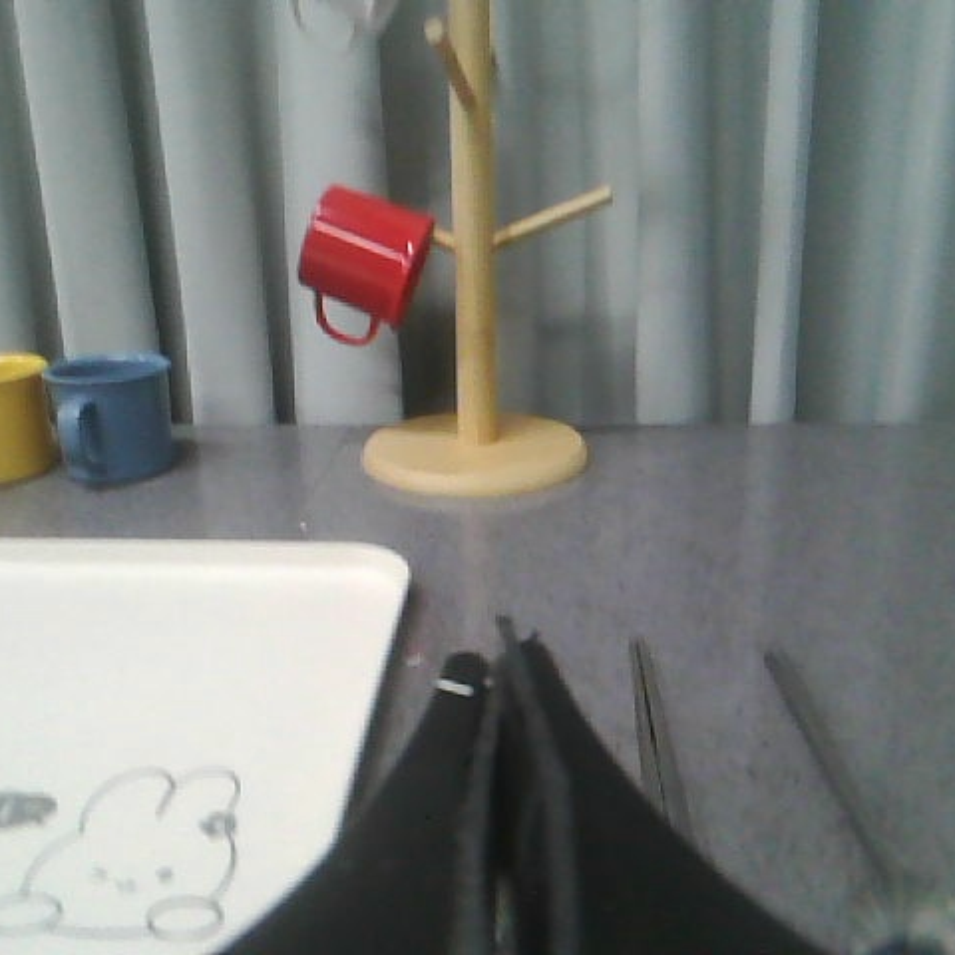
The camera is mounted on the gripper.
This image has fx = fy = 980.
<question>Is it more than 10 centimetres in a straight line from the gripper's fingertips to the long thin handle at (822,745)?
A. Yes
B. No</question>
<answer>A.</answer>
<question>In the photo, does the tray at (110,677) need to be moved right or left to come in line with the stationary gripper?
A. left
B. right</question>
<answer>B.</answer>
